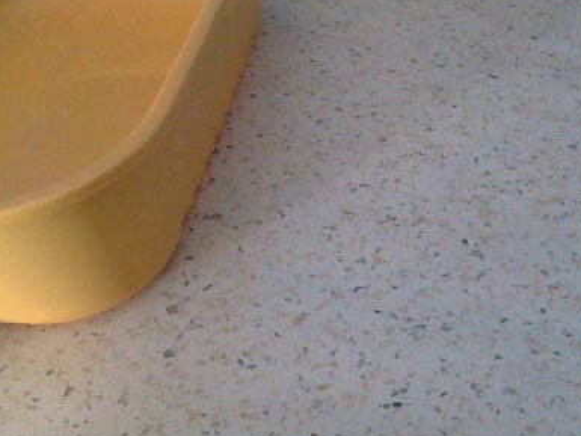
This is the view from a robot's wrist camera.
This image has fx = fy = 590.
Prompt: Could you work out the distance between the spot at (550,320) and the spot at (305,227)? Use millimetres. Leave out the unit.
Response: 95

Prompt: Where along the depth axis is the spot at (270,358), counting from the camera? Use millimetres. Leave out the unit.
Response: 188

Prompt: What distance is the spot at (276,270) from the camera at? Use millimetres. Leave out the unit.
Response: 212

Prompt: Say the depth of the spot at (62,181). Use millimetres. Leave out the unit.
Response: 153

Prompt: which is deeper the spot at (305,227) or the spot at (550,320)
Response: spot at (305,227)

Prompt: Where along the depth axis is the spot at (156,246), counting from the camera? Use millimetres. Leave out the unit.
Response: 197

